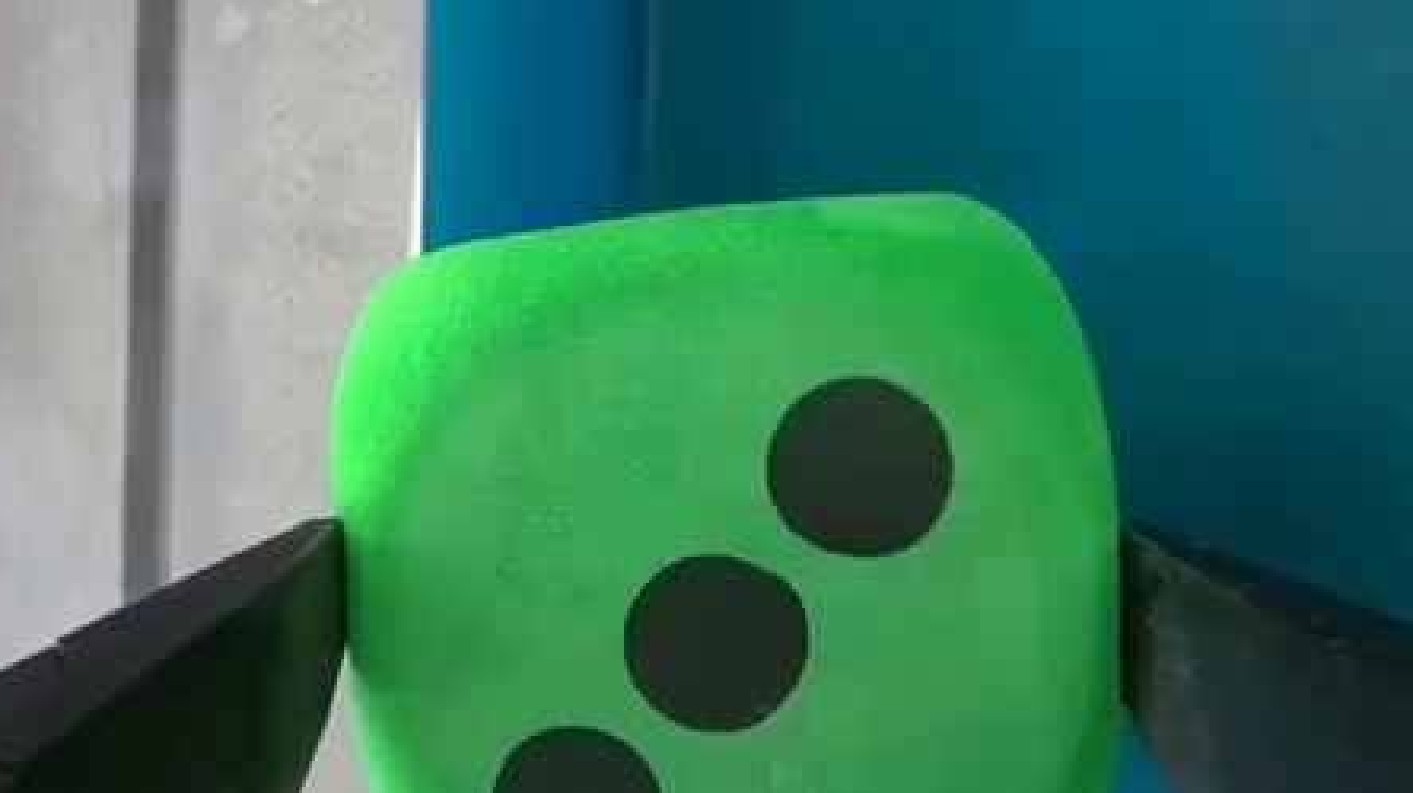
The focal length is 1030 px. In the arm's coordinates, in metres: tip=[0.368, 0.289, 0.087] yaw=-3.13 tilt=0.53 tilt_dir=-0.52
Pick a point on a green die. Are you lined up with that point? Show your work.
Green die: pixel (727, 460)
Going straight down, the gripper lands at: (728, 554)
Error right in the picture ≈ 0.004 m
Error up in the picture ≈ 0.012 m
Picture right, in the arm's axes = (cos(yaw), sin(yaw)) = (cos(-3.13), sin(-3.13)) = (-1.000, -0.012)
Picture up, in the arm's axes = (-sin(yaw), cos(yaw)) = (0.012, -1.000)
Move = error right × picture right + error up × picture up = 0.004 × (-1.000, -0.012) + 0.012 × (0.012, -1.000) = (-0.004, -0.012) m
Goal = tip + move = (0.368, 0.289) + (-0.004, -0.012) = (0.364, 0.277) m
Distance to move = √((-0.004)² + (-0.012)²) = 0.013 m
Lined up (within 0.02 m)? 0.013 < 0.02, so yes
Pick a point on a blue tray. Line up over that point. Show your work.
Blue tray: pixel (1236, 27)
Going straight down, the gripper lands at: (728, 554)
Error right in the picture ≈ 0.050 m
Error up in the picture ≈ 0.070 m
Picture right, in the arm's axes = (cos(yaw), sin(yaw)) = (cos(-3.13), sin(-3.13)) = (-1.000, -0.012)
Picture up, in the arm's axes = (-sin(yaw), cos(yaw)) = (0.012, -1.000)
Move = error right × picture right + error up × picture up = 0.050 × (-1.000, -0.012) + 0.070 × (0.012, -1.000) = (-0.049, -0.071) m
Goal = tip + move = (0.368, 0.289) + (-0.049, -0.071) = (0.319, 0.218) m
Distance to move = √((-0.049)² + (-0.071)²) = 0.086 m
Lined up before the move (within 0.02 m)? 0.086 ≥ 0.02, so no
